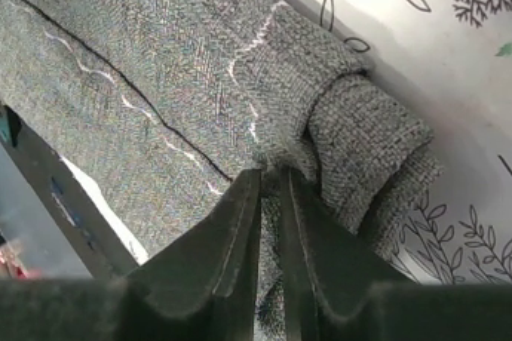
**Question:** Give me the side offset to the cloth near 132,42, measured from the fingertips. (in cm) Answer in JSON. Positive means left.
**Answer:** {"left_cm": 4.2}

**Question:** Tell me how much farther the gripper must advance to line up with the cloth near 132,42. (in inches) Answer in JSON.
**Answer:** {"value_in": 1.8}

